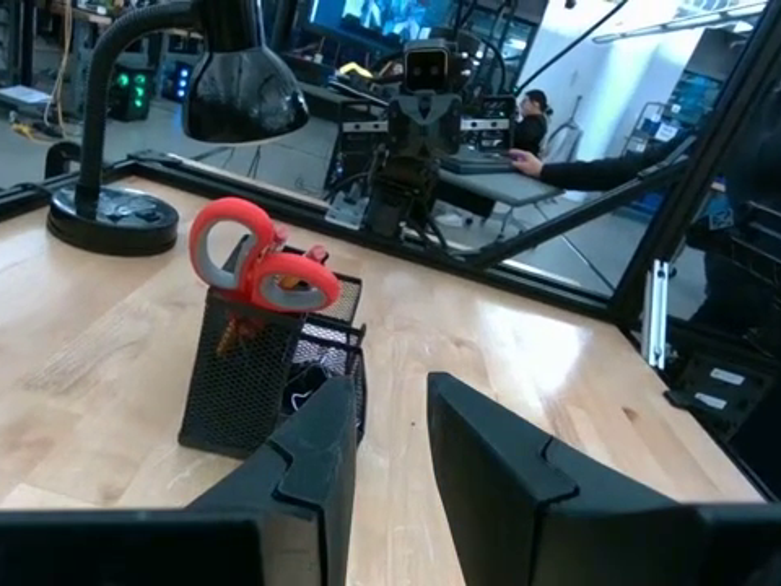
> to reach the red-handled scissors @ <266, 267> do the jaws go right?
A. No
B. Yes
A
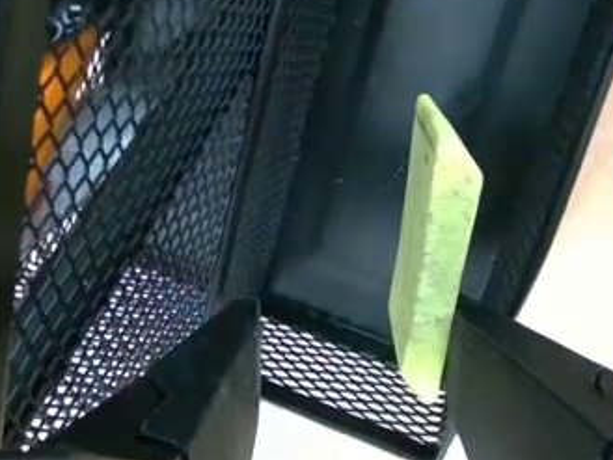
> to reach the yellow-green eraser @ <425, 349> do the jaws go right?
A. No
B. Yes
B
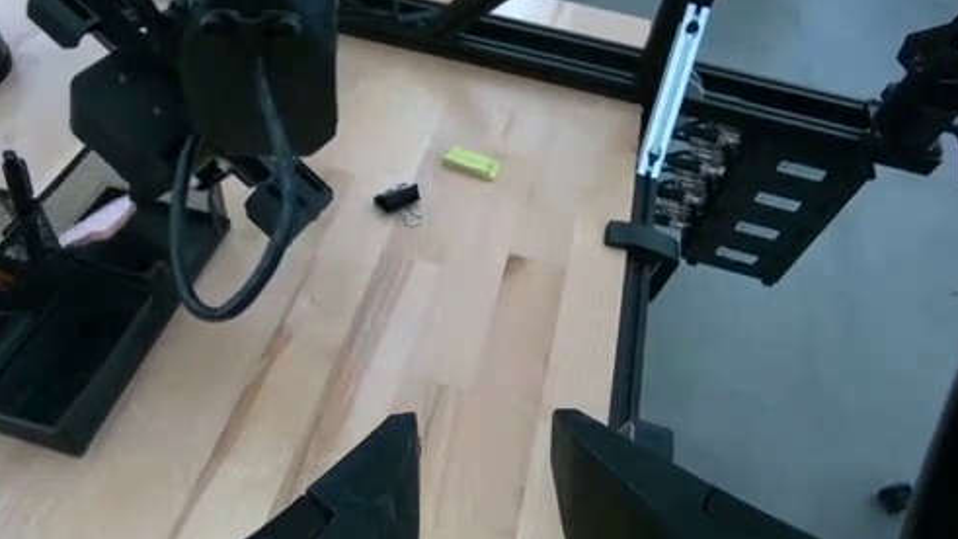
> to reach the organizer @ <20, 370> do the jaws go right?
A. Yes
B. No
B
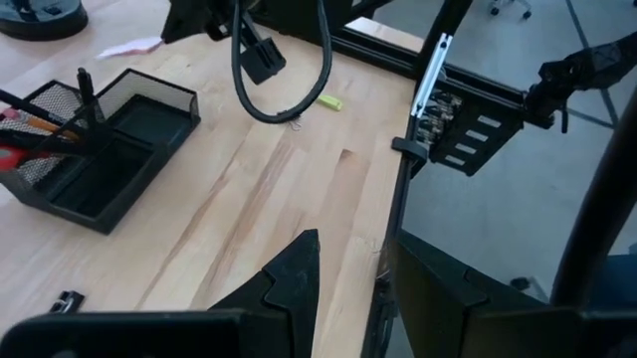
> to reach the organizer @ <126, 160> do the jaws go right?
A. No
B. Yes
A
